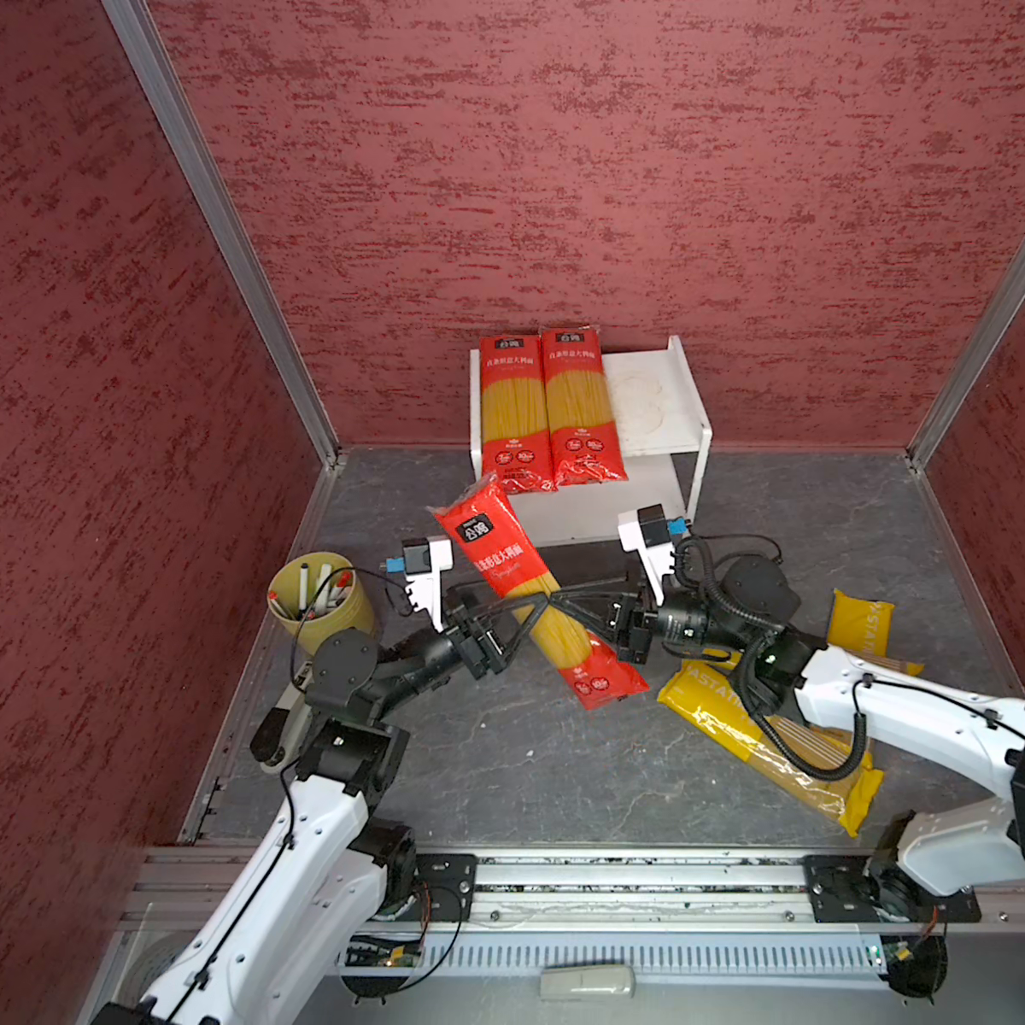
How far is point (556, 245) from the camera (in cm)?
92.9
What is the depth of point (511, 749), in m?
0.86
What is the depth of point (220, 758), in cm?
90.5
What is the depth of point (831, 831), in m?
0.80
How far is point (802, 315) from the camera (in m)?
1.03
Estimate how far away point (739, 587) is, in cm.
55.6
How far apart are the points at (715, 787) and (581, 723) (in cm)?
20.3
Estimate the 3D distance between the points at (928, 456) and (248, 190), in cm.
127.3
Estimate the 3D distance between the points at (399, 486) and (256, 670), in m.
0.39
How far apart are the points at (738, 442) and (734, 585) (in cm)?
75.3
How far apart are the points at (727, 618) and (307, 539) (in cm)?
87.1
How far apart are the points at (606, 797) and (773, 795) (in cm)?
22.3
